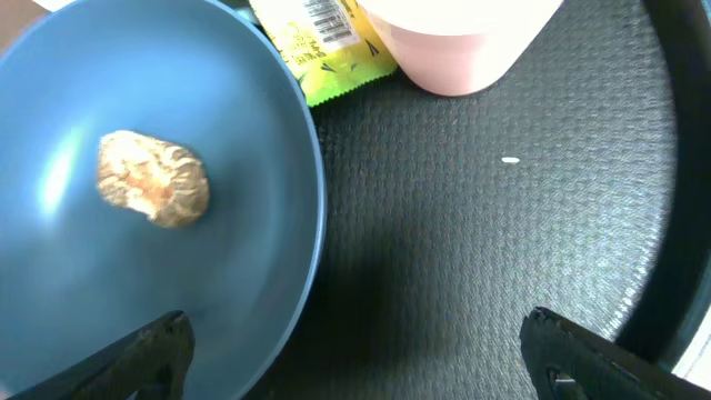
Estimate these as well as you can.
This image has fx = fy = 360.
To get my fingers lined up with the blue plate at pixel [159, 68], which way and how far do I move sideways? [inches] Digits only. Positive means right. Answer: -4.3
Identify whether the printed wrapper is left or right of the gripper in the image. Answer: left
Find: distance between gripper tips and the pink cup. [inches] Digits only. Answer: 3.4
How far must I push the gripper forward so the fingertips line up with the printed wrapper? [inches] Digits only. Answer: 3.9
How far should I advance the hand so its fingertips are level with the blue plate? [inches] Digits only. Answer: 5.4
